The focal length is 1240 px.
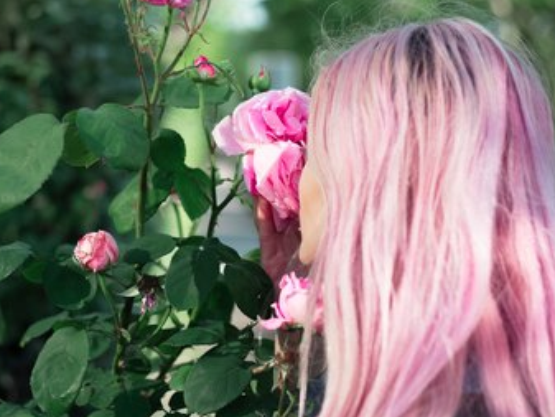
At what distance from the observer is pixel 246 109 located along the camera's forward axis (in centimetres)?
174

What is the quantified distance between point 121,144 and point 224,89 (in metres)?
0.23

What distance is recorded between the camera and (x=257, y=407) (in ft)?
5.59

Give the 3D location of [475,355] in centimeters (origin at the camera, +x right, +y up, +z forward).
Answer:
(23, -17, 146)

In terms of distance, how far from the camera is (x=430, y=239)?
1.46 metres

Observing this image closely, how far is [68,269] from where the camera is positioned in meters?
1.74

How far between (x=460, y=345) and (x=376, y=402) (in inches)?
4.6

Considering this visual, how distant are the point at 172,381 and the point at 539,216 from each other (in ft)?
1.90

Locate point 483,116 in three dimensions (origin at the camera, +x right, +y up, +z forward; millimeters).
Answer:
(247, 111, 1493)

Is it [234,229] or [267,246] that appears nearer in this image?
[267,246]

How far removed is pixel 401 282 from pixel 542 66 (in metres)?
0.52

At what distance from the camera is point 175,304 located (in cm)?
169

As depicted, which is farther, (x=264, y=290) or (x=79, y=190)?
(x=79, y=190)

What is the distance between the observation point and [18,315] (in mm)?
4131

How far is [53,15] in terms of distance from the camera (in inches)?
175

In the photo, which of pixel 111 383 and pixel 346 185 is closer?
pixel 346 185

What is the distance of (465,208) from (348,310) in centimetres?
18

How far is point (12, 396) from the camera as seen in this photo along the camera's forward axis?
395cm

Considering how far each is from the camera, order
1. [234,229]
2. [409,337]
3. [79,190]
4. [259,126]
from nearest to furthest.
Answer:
[409,337]
[259,126]
[79,190]
[234,229]

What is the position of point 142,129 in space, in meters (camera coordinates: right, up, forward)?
(-0.19, 0.11, 1.70)

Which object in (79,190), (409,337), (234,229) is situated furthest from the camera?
(234,229)

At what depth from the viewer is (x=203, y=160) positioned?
223cm

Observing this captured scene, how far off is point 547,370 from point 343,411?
24cm
